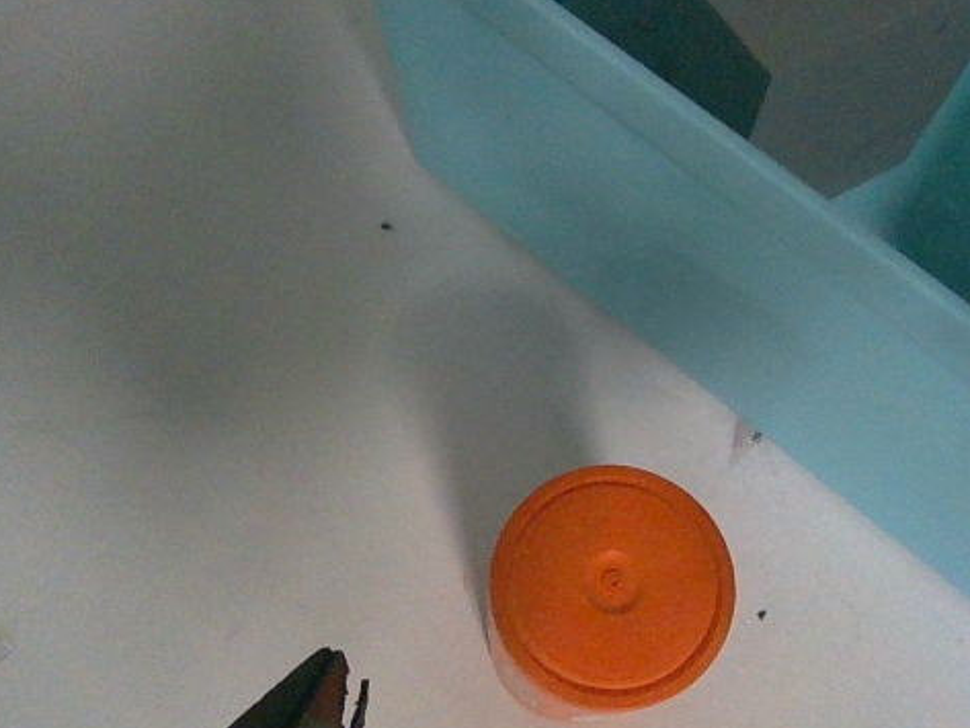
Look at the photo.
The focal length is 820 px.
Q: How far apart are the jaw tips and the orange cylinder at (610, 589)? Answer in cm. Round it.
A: 5 centimetres
